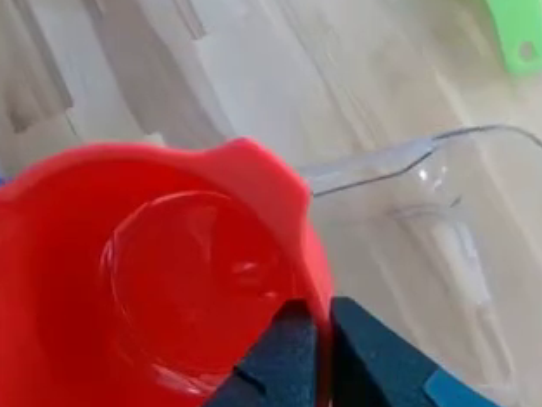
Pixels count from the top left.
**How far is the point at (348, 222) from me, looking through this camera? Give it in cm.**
35.3

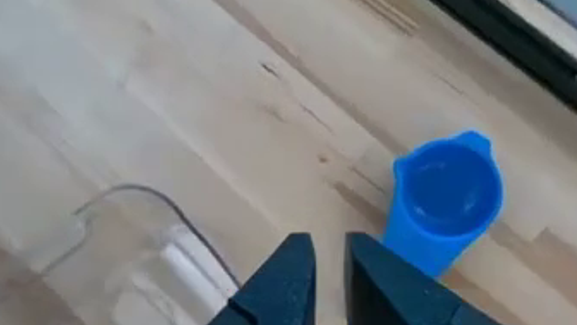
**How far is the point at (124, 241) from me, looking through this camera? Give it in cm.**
37.9

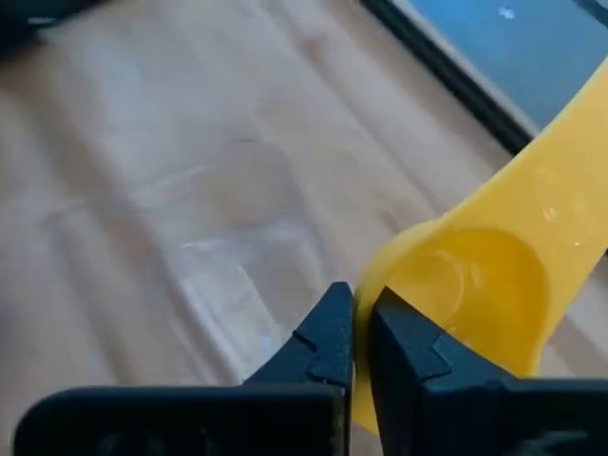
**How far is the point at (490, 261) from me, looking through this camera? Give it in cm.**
11.3

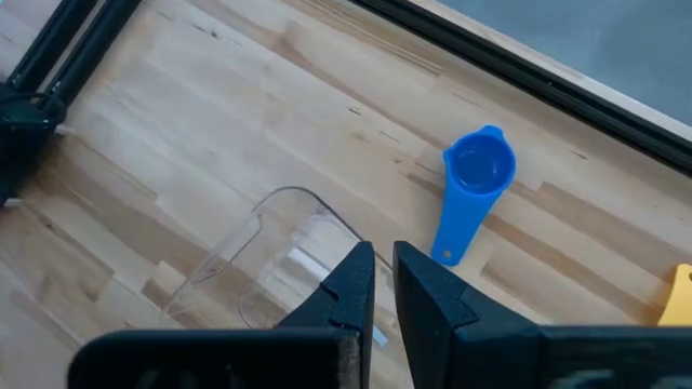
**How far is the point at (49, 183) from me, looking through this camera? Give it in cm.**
42.6

